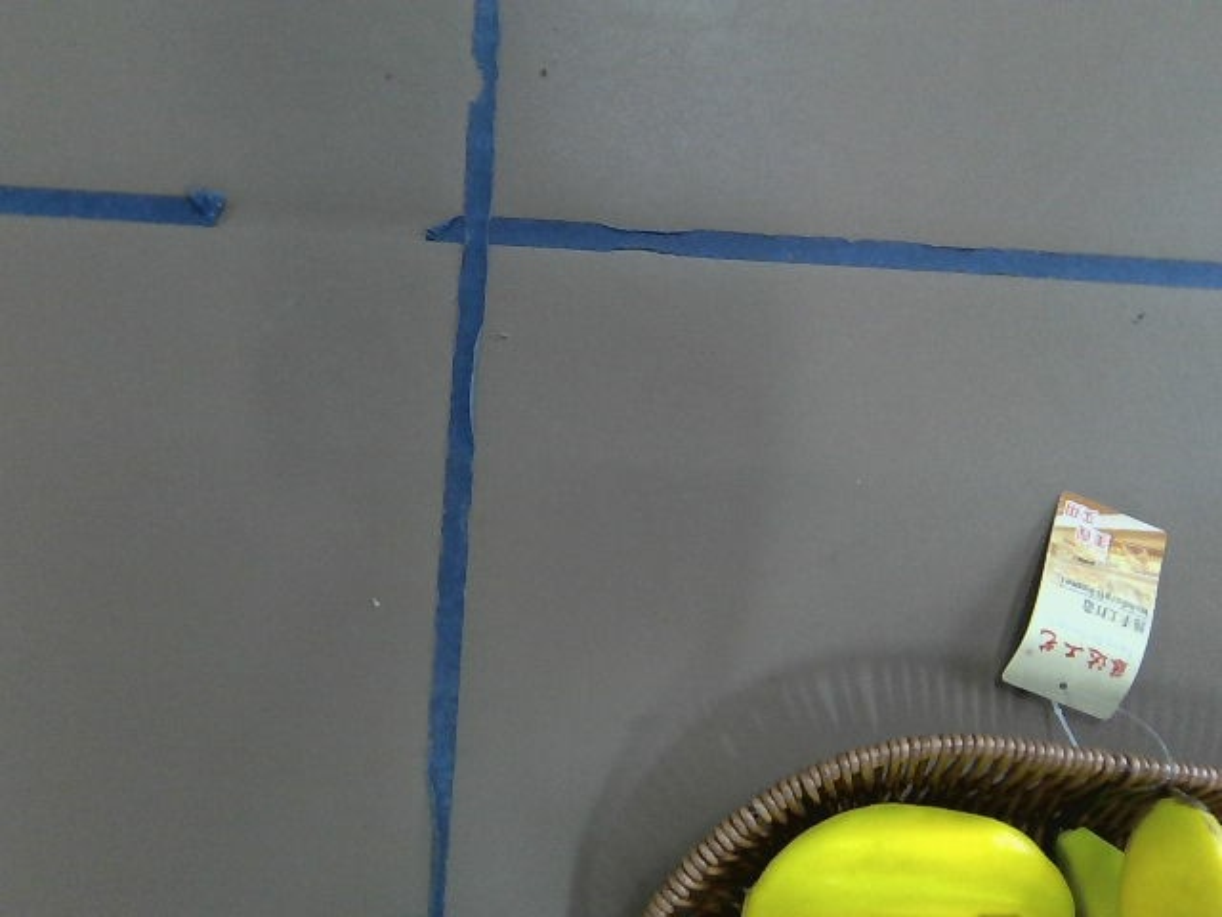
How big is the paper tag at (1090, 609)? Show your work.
Physical size ≈ 7.2 cm
Edge pixels: (1060, 702), (1122, 514)
Size in pixels = sqrt((1122 - 1060)^2 + (702 - 514)^2) = 198 px
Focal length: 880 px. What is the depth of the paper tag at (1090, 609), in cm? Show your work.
Distance from the camera = focal length * physical size / size in pixels = 880 * 7.2 / 198 = 32.0 cm
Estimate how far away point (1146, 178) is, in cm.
32.4
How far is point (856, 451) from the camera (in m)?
0.318
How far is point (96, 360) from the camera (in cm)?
30.7
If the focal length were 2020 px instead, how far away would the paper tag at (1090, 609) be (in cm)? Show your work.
Distance from the camera = focal length * physical size / size in pixels = 2020 * 7.2 / 198 = 73.5 cm
